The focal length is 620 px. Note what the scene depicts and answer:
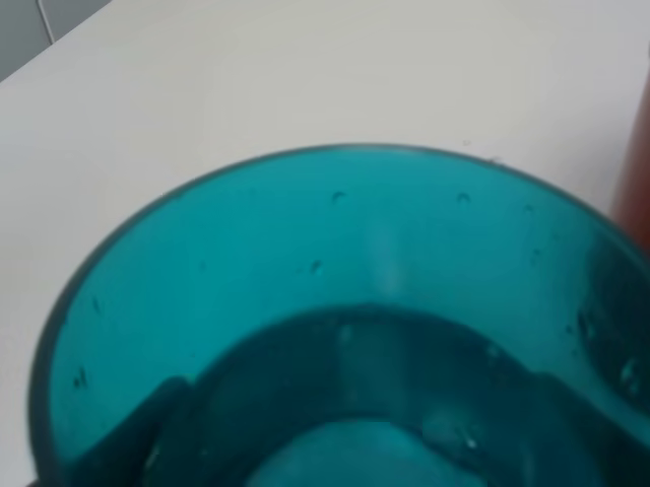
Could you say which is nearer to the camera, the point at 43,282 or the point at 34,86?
the point at 43,282

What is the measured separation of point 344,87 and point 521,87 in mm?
94

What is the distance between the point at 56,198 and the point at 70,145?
0.04m

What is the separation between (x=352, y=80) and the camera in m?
0.34

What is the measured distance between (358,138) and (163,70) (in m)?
0.14

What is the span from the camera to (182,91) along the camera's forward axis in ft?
1.12

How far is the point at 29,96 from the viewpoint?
1.128 ft

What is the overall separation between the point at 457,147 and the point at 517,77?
85 mm

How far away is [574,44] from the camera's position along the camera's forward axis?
37.3 cm

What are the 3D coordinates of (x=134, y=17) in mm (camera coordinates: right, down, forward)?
(-133, -157, 438)

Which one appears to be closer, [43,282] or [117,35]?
[43,282]

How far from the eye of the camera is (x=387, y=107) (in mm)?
318

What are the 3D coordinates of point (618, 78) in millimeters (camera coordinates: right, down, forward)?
(157, -87, 334)

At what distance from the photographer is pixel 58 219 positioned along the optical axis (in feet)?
0.82

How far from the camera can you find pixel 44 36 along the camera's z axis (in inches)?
19.37

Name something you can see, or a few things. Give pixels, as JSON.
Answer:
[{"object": "teal cup", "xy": [345, 255]}]

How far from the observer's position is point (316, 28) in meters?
0.41

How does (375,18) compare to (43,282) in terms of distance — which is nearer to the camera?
(43,282)
